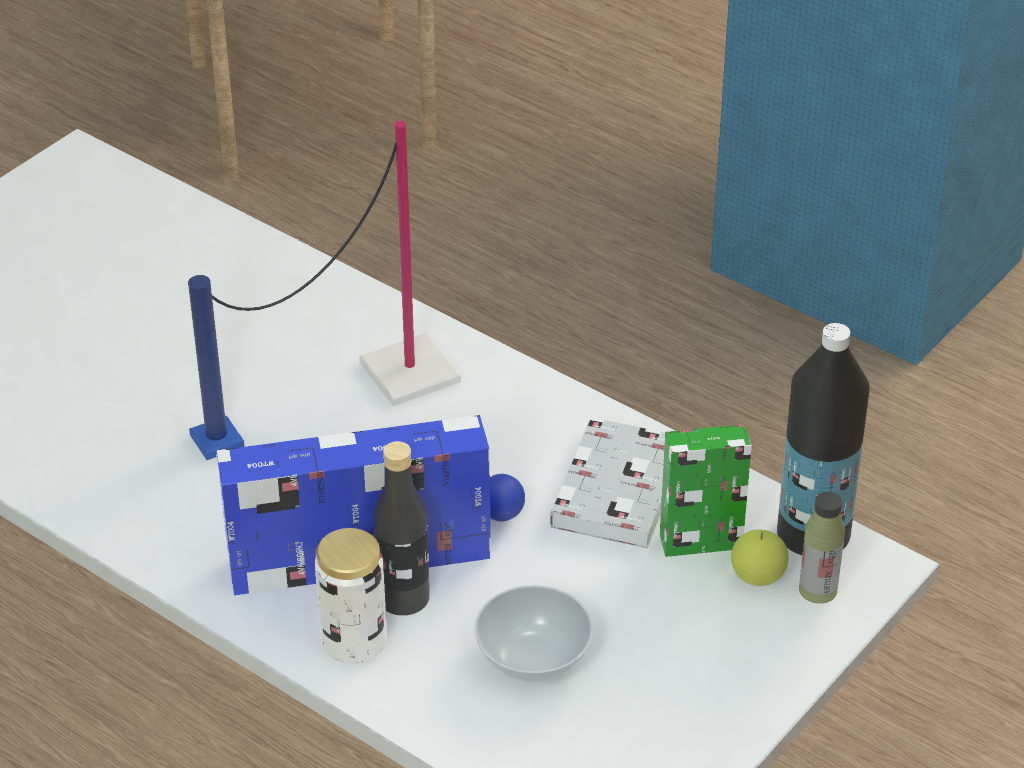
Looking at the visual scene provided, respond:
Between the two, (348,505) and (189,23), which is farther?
(189,23)

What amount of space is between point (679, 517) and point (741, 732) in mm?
283

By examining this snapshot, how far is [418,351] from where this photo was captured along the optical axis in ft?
10.131

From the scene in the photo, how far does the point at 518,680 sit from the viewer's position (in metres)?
2.687

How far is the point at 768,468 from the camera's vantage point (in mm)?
3882

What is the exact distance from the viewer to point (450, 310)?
13.723 feet

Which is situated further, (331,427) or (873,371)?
(873,371)

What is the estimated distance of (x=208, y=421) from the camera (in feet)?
9.656

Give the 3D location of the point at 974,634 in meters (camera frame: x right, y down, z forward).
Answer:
(0.695, 0.376, 3.609)

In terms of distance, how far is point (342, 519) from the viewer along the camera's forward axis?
2739 millimetres

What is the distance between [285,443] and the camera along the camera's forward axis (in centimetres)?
271.8

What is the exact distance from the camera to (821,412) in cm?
268.1

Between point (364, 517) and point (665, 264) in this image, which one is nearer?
point (364, 517)

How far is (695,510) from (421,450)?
33.2cm

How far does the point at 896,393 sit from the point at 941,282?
0.199m

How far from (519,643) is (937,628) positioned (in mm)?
1098

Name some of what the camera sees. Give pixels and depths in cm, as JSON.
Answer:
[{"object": "book", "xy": [613, 484], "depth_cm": 288.7}, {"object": "box", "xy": [704, 489], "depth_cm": 276.5}]

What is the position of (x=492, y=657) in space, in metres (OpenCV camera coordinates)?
(-0.022, 0.306, 2.690)
